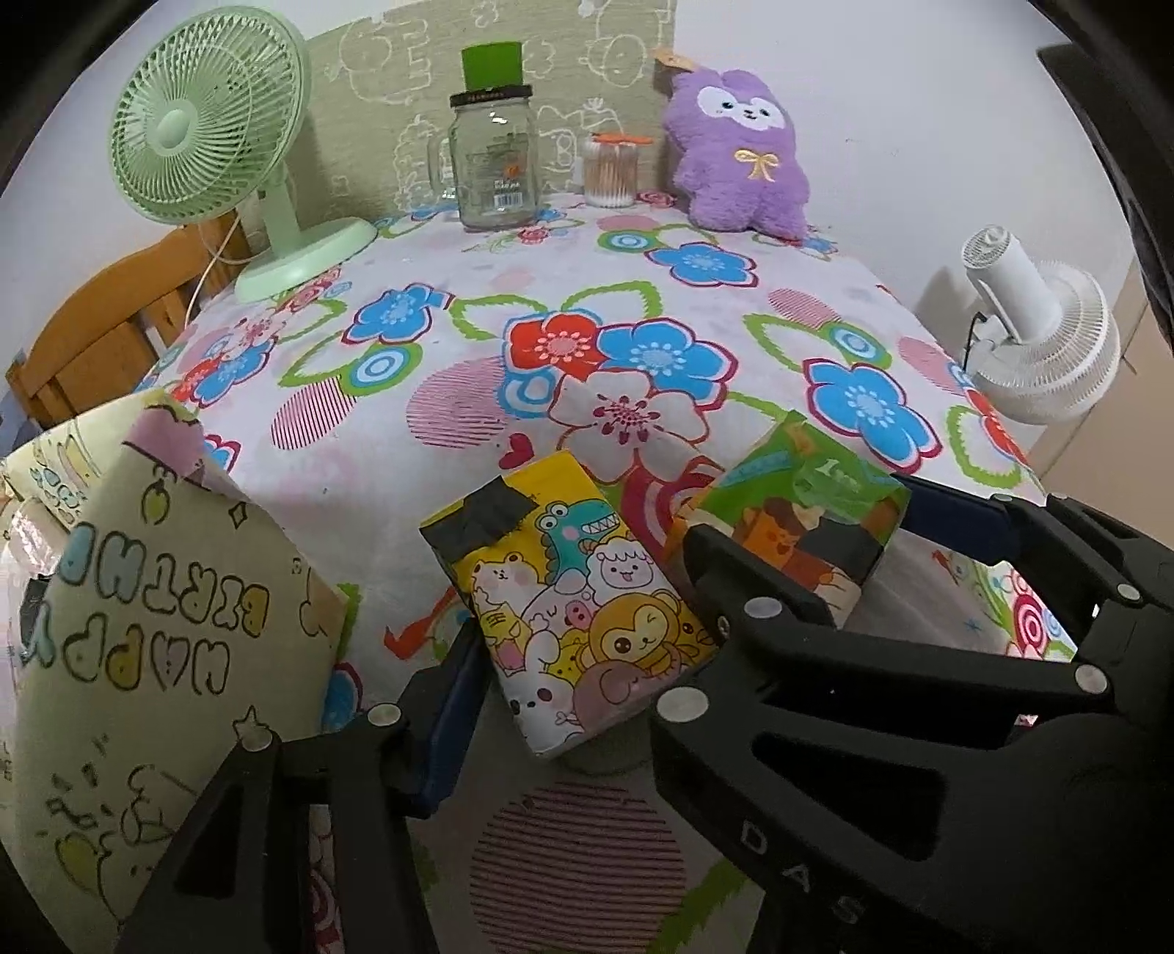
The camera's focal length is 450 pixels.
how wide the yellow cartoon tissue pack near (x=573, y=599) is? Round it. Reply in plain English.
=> Best guess: 4 centimeters.
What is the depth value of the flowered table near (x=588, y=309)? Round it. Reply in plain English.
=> I'd estimate 24 centimeters.
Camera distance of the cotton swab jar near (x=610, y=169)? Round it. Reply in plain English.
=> Roughly 35 centimeters from the viewpoint.
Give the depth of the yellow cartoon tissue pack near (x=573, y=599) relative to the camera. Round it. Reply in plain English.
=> The depth is 11 centimeters.
